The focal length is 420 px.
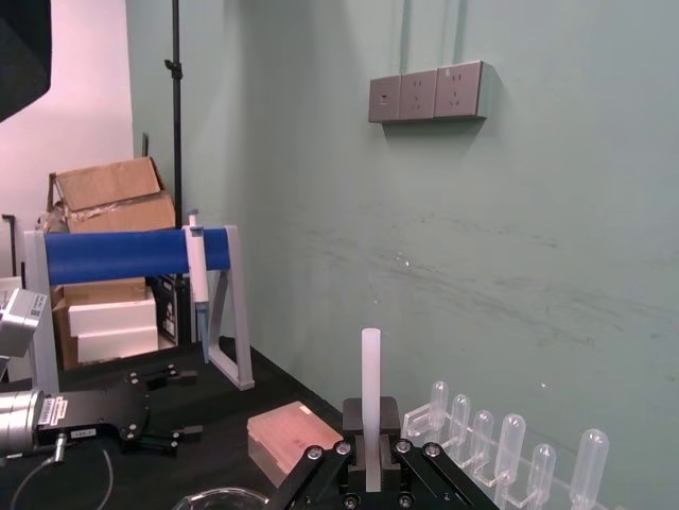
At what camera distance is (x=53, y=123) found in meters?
2.216

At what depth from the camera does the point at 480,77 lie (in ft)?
2.233

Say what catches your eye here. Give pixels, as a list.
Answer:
- rod (370,383)

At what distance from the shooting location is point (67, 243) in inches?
22.09

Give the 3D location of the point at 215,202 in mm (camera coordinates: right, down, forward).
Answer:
(-498, -231, 1628)

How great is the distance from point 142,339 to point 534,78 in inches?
66.15

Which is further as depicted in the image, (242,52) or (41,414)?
(242,52)

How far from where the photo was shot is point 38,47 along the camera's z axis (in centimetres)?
110.3

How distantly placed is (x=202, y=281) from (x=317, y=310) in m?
0.541

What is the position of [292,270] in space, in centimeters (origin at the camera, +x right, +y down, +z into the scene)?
(-15.3, 2.6, 125.0)

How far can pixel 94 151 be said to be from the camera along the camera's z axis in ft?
7.741

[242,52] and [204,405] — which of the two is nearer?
[204,405]

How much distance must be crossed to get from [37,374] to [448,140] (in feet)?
2.436

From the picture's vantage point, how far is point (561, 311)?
25.74 inches

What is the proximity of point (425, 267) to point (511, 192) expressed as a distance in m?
0.232

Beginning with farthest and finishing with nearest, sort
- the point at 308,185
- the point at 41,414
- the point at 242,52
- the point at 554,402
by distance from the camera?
the point at 242,52 > the point at 308,185 > the point at 554,402 > the point at 41,414

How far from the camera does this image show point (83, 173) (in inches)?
64.41

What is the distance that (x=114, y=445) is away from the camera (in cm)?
56.0
